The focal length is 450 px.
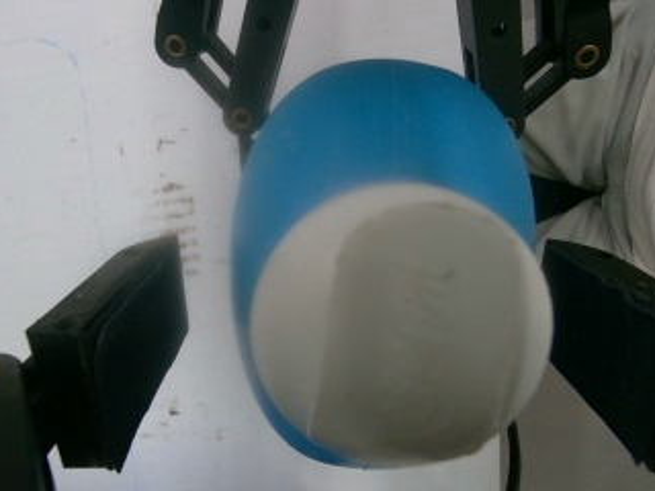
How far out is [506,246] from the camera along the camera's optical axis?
0.039 metres

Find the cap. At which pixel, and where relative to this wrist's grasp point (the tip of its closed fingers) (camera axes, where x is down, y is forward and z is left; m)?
(398, 316), offset (-0.001, -0.074, 0.000)

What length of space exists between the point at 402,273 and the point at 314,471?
36.3 centimetres

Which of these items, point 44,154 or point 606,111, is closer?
point 44,154

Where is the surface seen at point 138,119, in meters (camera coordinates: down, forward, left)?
(-0.094, 0.328, 0.142)

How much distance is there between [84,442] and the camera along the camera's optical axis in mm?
81

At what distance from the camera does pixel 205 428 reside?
354 mm

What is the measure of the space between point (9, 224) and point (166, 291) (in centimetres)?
31.4

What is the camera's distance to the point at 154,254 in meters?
0.108

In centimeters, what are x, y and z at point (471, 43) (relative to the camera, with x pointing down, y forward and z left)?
(-4.1, 9.1, -2.9)

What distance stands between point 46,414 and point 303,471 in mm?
316

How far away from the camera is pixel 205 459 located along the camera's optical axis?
35.7cm

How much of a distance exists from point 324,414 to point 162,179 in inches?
12.67

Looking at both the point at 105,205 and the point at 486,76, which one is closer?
the point at 486,76

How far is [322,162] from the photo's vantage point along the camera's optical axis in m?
0.054

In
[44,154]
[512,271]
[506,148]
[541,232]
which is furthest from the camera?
[541,232]

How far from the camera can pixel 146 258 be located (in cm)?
10.5

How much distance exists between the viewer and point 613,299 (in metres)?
0.093
